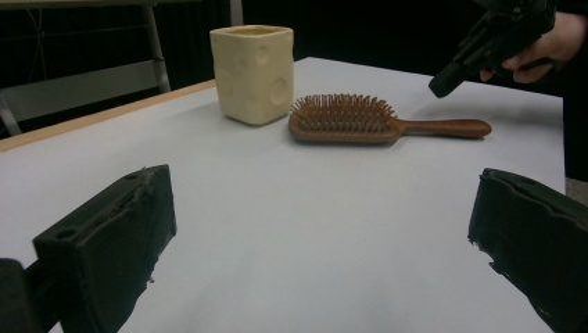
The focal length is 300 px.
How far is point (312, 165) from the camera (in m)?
0.310
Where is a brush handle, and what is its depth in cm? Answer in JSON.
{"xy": [472, 128], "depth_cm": 35.6}
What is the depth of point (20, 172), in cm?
29.9
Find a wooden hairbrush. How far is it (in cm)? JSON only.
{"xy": [344, 117], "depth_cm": 34.3}
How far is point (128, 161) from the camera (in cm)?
31.7
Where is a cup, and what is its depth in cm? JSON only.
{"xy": [251, 47], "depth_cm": 33.2}
